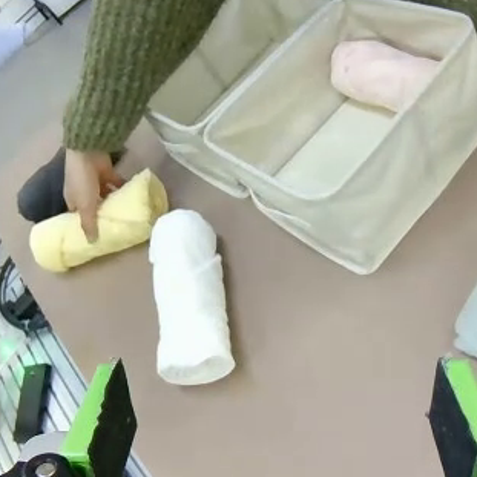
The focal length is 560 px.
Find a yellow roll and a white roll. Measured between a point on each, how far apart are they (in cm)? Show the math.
Yellow roll: at (131, 210), depth ≈ 74.1 cm
White roll: at (187, 275), depth ≈ 62.8 cm
Difference across the image ≈ 12.2 cm
Depth difference = 74.1 - 62.8 = 11.3 cm
Total distance = √(difference across the image² + depth difference²) = √(12.2² + 11.3²) = 16.6 cm
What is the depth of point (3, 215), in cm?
101.9
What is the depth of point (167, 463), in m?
0.587
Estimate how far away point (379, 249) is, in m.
0.596
